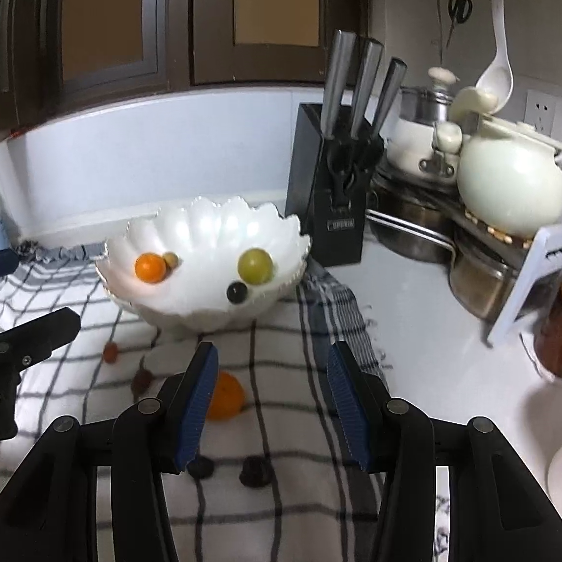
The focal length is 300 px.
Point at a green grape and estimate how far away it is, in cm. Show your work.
Location: (255, 266)
Endpoints: (239, 275), (272, 259)
Span in the image = √((272 − 239)² + (275 − 259)²) = 37 px
Physical span ≈ 4.7 cm
Distance from the camera = focal length × physical span ÷ span in the image = 300 × 4.7 ÷ 37 = 38.1 cm
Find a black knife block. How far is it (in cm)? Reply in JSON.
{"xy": [326, 195], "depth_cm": 39.4}
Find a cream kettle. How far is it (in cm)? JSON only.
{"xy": [511, 185], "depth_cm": 23.6}
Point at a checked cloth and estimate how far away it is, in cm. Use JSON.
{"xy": [279, 352], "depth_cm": 31.4}
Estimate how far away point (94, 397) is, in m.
0.25
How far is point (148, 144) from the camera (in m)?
0.46
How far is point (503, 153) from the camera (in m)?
0.23
